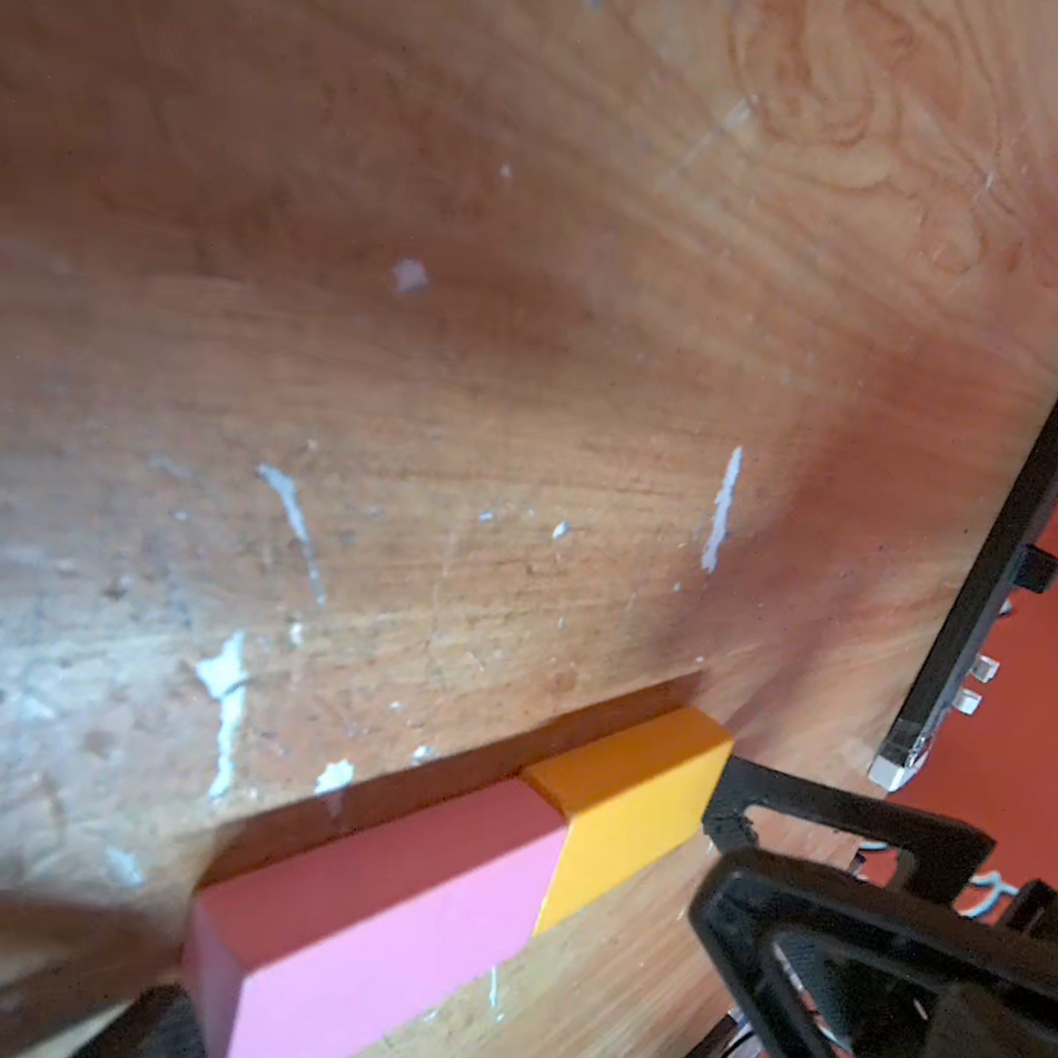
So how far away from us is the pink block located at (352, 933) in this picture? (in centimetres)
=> about 9.9 centimetres
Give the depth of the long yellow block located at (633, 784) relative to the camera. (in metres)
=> about 0.148 metres
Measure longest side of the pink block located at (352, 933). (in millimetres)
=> about 60 millimetres
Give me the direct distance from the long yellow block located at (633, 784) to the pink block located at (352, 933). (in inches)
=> about 2.6 inches
